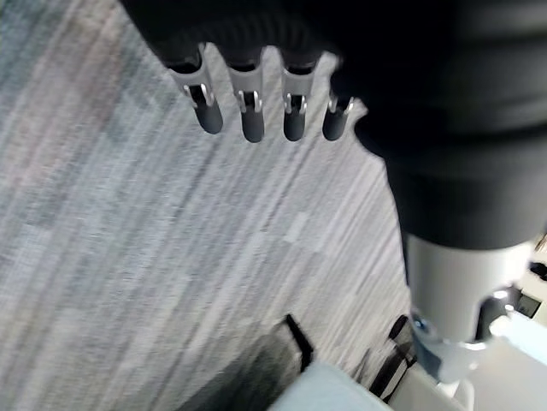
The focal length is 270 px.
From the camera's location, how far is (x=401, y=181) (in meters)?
0.07

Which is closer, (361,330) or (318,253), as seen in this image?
(318,253)

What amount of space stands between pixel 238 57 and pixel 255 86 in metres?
0.03

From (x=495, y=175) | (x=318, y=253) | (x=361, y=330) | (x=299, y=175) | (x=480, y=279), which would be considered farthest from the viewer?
(x=361, y=330)

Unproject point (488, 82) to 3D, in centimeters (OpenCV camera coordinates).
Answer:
(3.7, -2.5, 4.8)

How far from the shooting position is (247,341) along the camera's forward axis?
61.0cm

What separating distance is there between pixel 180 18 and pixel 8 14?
265 millimetres

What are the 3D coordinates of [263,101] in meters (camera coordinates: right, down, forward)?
(-0.022, -0.175, 0.393)

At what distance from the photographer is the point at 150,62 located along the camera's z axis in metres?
0.28

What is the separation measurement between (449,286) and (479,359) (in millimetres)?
50

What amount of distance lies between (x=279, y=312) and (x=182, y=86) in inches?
24.20

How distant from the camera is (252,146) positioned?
16.19 inches

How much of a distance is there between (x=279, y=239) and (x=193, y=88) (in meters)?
0.44

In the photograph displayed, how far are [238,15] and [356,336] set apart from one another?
47.44 inches

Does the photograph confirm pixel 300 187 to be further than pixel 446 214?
Yes

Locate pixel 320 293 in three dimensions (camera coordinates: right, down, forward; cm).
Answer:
(11.6, 20.1, 74.8)

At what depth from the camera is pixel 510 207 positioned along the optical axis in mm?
62

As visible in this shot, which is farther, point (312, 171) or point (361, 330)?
point (361, 330)

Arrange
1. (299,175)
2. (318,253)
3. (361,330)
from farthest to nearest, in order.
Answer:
(361,330)
(318,253)
(299,175)

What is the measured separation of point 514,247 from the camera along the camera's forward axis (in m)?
0.07

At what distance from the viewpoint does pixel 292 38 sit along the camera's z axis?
2.56 inches

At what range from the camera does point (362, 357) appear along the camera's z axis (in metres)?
1.26

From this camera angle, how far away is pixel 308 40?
6.3 centimetres
